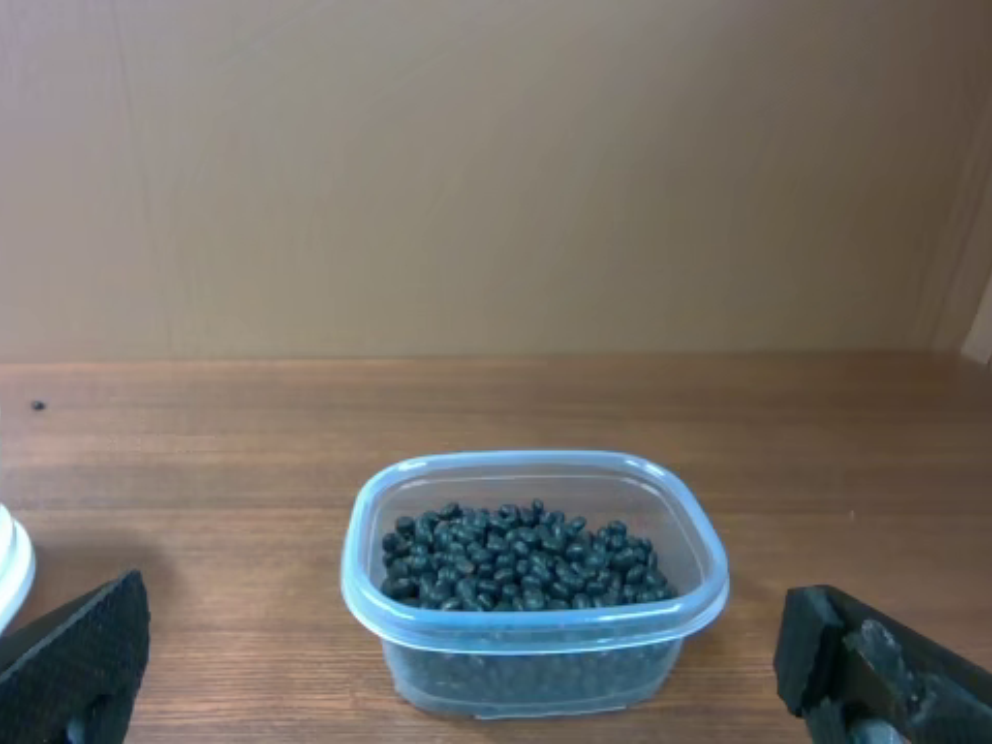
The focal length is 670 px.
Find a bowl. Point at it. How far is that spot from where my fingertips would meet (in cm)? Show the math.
Where the fingertips would meet: pixel (473, 616), depth: about 9.5 cm
Bowl: pixel (488, 664), depth: about 25.6 cm
Forward = object depth - fingertip depth = 25.6 - 9.5 = 16.1 cm
Right of the fingertips: about 0.6 cm
Down from the fingertips: about 7.8 cm
Distance = sqrt(forward^2 + right^2 + down^2) = sqrt(16.1^2 + 0.6^2 + 7.8^2) = 17.9 cm
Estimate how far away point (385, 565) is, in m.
0.31
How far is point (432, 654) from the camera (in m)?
0.26
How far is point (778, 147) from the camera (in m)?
0.58
